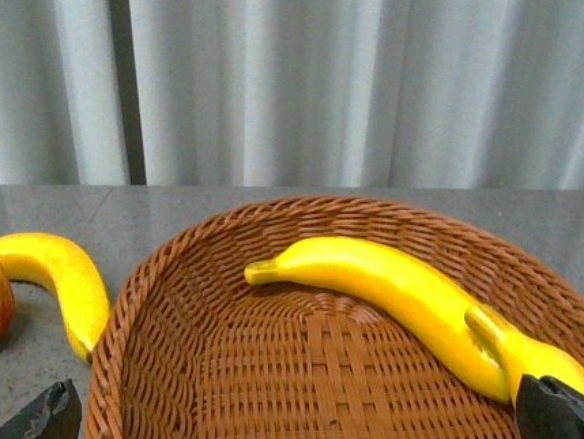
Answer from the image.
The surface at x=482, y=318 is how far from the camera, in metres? Somewhere near 0.291 metres.
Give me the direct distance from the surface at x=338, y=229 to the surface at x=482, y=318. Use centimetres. Around 14.5 centimetres.
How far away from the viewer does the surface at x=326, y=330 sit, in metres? The camera is 0.360 metres from the surface at x=326, y=330.
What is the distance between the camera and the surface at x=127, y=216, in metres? Depth: 0.545 metres.
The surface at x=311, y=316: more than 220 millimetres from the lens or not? Yes.
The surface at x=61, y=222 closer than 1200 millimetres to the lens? Yes.
